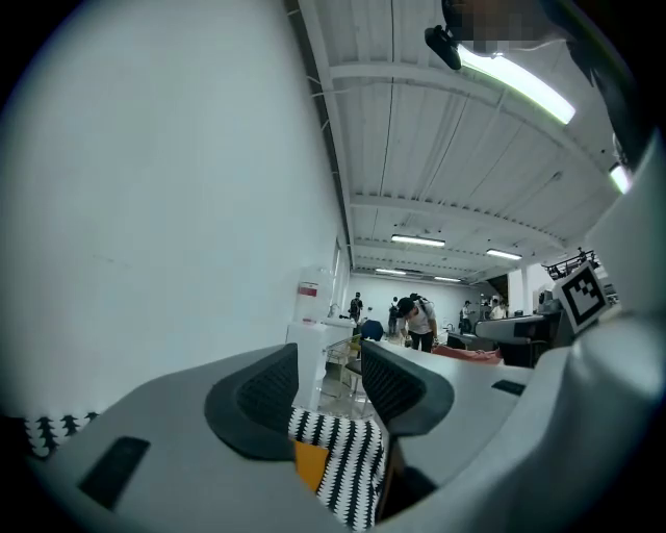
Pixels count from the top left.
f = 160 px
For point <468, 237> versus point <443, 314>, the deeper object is point <443, 314>.
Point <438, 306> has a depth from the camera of 3.92 metres.
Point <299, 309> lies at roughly 1.12 metres from the camera.
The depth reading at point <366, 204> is 2.34 metres.
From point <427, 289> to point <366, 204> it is 3.21 metres.
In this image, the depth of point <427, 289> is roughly 4.04 metres.
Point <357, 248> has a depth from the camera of 3.85 metres.
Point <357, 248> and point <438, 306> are 2.91 metres apart.
